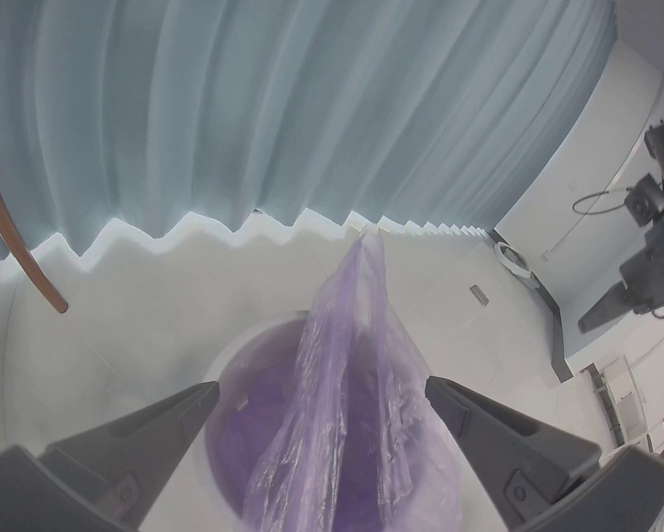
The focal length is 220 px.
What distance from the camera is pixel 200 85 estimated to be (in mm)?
302

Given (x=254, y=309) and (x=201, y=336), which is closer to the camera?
(x=201, y=336)

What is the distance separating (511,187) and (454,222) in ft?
2.05

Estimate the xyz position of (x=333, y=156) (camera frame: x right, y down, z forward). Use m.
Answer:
(0.008, -0.321, 0.614)

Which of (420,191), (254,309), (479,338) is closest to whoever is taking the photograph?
(254,309)

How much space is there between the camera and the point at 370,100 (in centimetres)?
51.3

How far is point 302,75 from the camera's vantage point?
0.39m

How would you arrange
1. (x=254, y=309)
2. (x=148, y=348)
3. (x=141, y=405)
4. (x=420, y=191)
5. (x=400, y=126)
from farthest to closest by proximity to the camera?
(x=420, y=191) > (x=400, y=126) > (x=254, y=309) > (x=148, y=348) > (x=141, y=405)

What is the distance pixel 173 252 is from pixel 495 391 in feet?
3.48

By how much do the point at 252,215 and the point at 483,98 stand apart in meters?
0.93

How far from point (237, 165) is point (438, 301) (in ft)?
2.56

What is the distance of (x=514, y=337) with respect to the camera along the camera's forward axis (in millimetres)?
892

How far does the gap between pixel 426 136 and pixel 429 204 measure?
413 millimetres

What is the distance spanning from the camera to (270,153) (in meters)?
0.49

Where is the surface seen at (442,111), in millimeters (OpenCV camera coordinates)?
(363, -500, 598)

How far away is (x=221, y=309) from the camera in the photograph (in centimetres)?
41.7

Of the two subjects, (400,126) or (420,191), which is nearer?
(400,126)

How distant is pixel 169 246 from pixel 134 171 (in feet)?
0.64

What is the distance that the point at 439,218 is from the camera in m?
1.17

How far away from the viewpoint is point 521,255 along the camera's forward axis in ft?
5.46

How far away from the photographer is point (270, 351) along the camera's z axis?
0.22m

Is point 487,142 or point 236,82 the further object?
point 487,142

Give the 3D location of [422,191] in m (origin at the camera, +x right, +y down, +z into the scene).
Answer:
(0.392, -0.322, 0.908)
